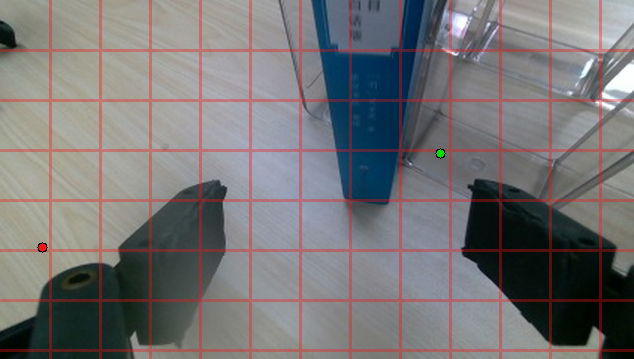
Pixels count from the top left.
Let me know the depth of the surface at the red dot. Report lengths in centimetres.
22.4 cm
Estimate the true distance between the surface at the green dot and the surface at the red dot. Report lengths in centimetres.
27.9 cm
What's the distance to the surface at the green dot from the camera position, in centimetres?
21.1 cm
